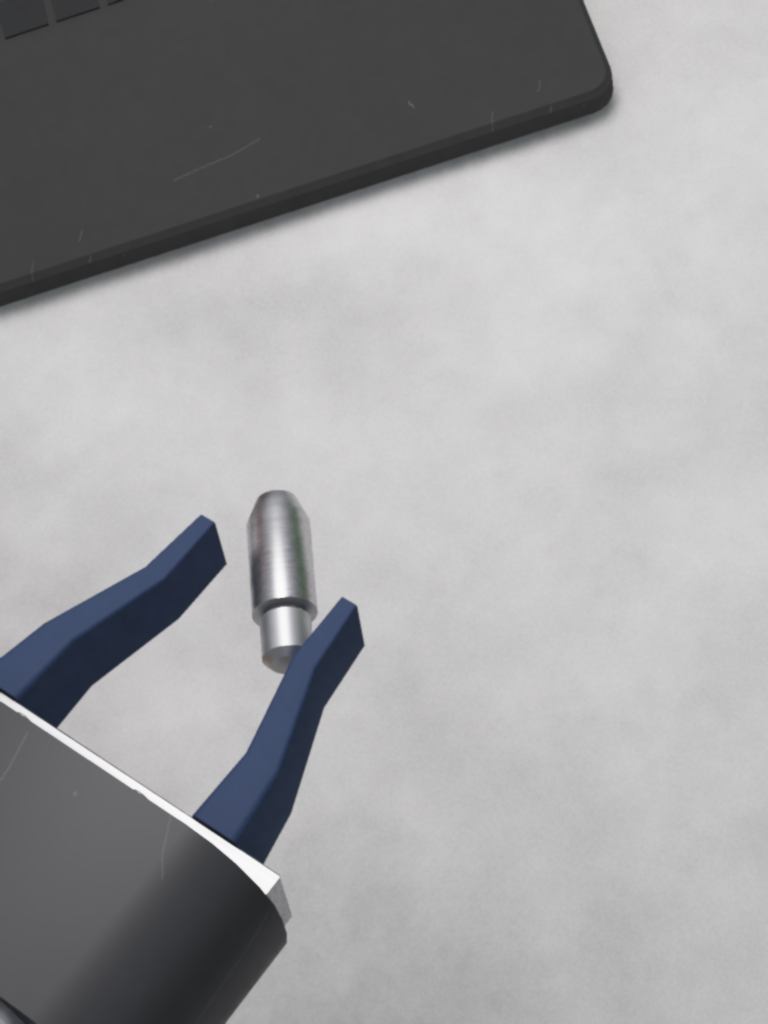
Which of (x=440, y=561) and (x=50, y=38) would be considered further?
(x=50, y=38)

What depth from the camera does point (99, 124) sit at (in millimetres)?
682

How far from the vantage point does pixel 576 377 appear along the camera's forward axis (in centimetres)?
62.9

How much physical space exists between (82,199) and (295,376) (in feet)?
0.32

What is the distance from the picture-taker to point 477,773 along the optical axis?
58.2 cm

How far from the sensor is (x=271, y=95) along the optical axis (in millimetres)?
676

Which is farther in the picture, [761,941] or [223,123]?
[223,123]

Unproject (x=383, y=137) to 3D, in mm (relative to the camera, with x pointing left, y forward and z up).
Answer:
(0, 662, 124)

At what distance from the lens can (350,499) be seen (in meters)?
0.62

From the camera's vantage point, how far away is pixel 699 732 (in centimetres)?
57.7

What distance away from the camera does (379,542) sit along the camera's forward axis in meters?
0.62

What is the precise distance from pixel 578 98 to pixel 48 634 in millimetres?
290

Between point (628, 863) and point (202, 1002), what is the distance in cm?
18.5

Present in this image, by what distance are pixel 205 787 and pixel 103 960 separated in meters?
0.19

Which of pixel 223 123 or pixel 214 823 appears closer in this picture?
pixel 214 823

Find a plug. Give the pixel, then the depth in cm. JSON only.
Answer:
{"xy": [281, 576], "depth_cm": 47.2}

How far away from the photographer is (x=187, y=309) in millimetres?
661

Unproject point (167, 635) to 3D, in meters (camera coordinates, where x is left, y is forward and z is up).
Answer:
(0.067, 0.615, -0.038)
